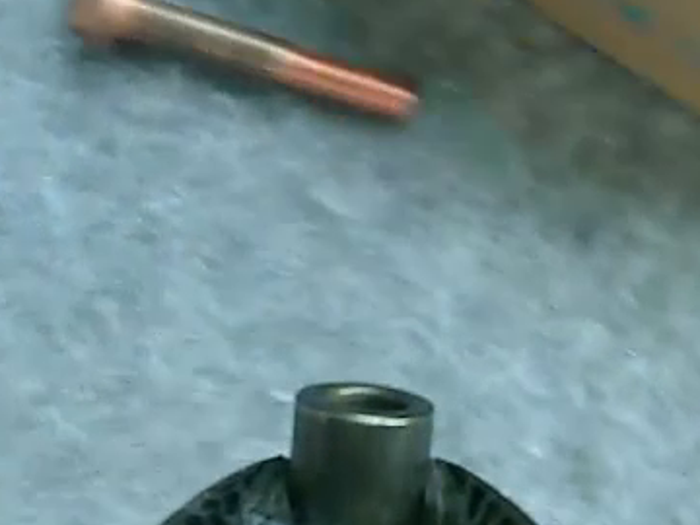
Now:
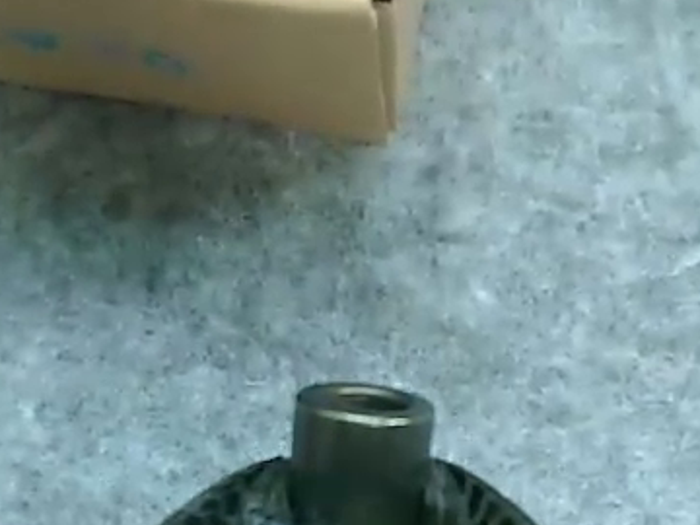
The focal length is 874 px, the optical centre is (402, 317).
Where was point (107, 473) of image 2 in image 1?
[484, 374]
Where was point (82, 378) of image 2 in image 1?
[494, 288]
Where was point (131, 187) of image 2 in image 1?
[600, 146]
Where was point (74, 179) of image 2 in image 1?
[553, 117]
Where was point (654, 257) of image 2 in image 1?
out of view
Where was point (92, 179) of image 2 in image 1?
[567, 123]
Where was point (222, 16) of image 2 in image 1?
out of view
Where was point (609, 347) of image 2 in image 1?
out of view
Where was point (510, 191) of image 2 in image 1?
out of view
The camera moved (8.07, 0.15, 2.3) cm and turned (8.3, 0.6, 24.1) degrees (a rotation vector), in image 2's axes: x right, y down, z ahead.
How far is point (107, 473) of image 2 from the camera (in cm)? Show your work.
Same point in image 1: (484, 374)
Lens distortion: small
Without the rotation = (484, 374) rotated by (-8.3, -0.6, -24.1) degrees = (519, 462)
Parallax in x = 519 - 107 = 412 px
Pixels from centre = 519 - 402 = 117 px
Depth = (focal length · move right - pixels from centre · move ahead) / parallax = (874 · 8.07 - 117 · 2.3) / 412 = (7053.18 - 269.1) / 412 = 6784.08 / 412 = 16.5 cm
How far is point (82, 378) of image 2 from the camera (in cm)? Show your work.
Same point in image 1: (494, 288)
Lens distortion: small
Without the rotation = (494, 288) rotated by (-8.3, -0.6, -24.1) degrees = (492, 378)
Parallax in x = 492 - 82 = 410 px
Pixels from centre = 492 - 402 = 90 px
Depth = (focal length · move right - pixels from centre · move ahead) / parallax = (874 · 8.07 - 90 · 2.3) / 410 = (7053.18 - 207) / 410 = 6846.18 / 410 = 16.7 cm
